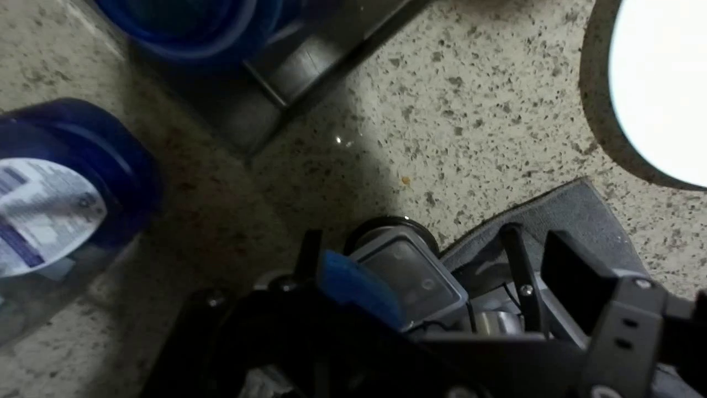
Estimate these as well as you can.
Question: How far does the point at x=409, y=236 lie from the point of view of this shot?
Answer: 27.0 cm.

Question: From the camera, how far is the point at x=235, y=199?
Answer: 35.4 cm.

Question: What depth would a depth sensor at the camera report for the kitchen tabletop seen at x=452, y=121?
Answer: 30.2 cm.

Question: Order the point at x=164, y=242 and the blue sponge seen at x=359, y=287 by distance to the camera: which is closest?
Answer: The blue sponge seen at x=359, y=287.

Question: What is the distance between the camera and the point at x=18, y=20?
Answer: 29.5 cm.

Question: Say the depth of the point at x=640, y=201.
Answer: 32.1 cm.

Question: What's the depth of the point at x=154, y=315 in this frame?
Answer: 35.1 cm.

